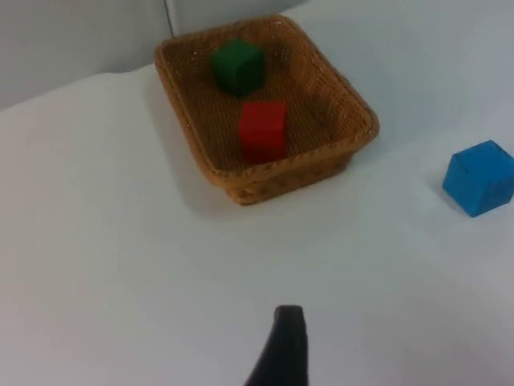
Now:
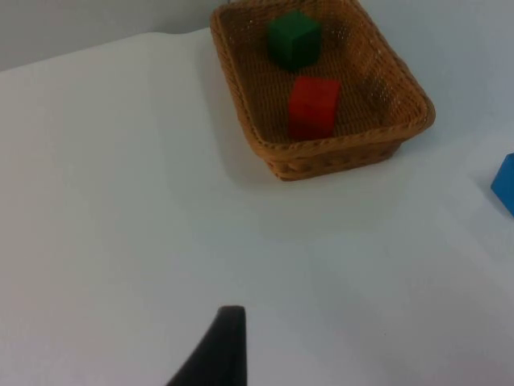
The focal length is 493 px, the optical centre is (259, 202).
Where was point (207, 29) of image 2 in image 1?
[152, 65]
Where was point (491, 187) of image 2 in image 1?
[443, 187]
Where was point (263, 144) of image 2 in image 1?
[216, 173]
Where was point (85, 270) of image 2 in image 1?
[52, 322]
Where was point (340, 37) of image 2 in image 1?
[284, 58]
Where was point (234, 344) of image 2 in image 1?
on the gripper
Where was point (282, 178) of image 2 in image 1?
[240, 203]
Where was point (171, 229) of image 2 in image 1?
[135, 269]
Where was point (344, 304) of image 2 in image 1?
[315, 322]
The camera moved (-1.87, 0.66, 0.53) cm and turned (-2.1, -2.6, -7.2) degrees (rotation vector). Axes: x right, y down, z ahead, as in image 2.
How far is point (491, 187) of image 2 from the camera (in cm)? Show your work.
Same point in image 1: (443, 187)
Lens distortion: small
Corrected for the turn = (443, 187) rotated by (2.1, 2.6, 7.2) degrees = (471, 194)
Parallax in x = 471 − 491 = -20 px
Pixels from centre = 471 − 259 = 212 px
Depth = (focal length × move right − pixels from centre × move ahead) / parallax = (493 × (-1.87) − 212 × 0.53) / (-20) = (-921.91 − 112.36) / (-20) = -1034.27 / (-20) = 51.7 cm
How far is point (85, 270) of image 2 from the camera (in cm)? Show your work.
Same point in image 1: (52, 322)
Lens distortion: small
Corrected for the turn = (52, 322) rotated by (2.1, 2.6, 7.2) degrees = (67, 276)
Parallax in x = 67 − 85 = -18 px
Pixels from centre = 67 − 259 = -192 px
Depth = (focal length × move right − pixels from centre × move ahead) / parallax = (493 × (-1.87) − (-192) × 0.53) / (-18) = (-921.91 − (-101.76)) / (-18) = -820.15 / (-18) = 45.6 cm
